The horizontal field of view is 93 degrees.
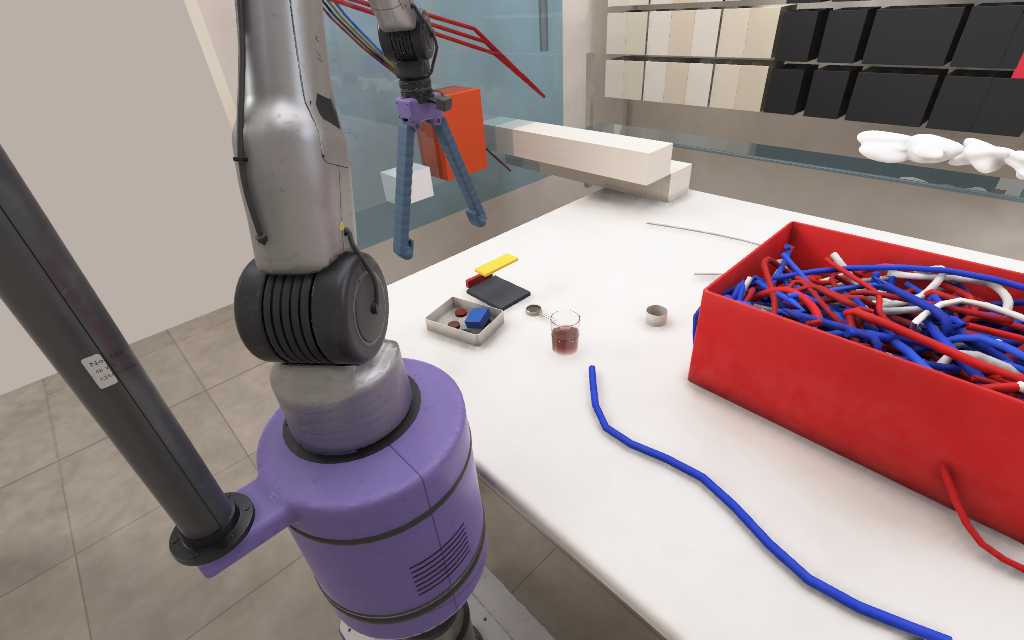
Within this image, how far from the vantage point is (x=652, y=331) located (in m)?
1.261

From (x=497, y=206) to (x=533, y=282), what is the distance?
4.715 ft

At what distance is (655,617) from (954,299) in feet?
2.578

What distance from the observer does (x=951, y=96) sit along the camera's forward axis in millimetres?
1845

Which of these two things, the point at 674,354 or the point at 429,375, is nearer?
the point at 429,375

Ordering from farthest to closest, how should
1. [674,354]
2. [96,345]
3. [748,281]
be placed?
[674,354] → [748,281] → [96,345]

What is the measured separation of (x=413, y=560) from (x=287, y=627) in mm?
1131

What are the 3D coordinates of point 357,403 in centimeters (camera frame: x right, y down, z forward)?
(-19.3, 10.4, 60.4)

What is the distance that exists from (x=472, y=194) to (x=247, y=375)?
6.358ft

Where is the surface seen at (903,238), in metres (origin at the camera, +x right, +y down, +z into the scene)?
(1.284, -0.267, 1.588)

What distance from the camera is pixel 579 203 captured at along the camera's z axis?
2039mm

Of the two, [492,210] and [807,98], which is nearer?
[807,98]

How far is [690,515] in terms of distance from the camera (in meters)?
0.823

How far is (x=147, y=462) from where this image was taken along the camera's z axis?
0.465 meters

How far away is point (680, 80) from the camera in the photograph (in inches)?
100.58

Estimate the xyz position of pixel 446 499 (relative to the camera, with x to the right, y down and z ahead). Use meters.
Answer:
(-0.089, 0.243, 0.655)

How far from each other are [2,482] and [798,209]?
408.2 cm

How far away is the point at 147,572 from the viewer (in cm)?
163.3

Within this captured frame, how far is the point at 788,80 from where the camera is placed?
2207mm

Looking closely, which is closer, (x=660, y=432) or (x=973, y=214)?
(x=660, y=432)

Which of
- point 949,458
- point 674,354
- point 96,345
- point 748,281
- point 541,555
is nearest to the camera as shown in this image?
point 96,345

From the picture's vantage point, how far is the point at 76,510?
1.863m

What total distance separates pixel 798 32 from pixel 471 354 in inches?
82.22
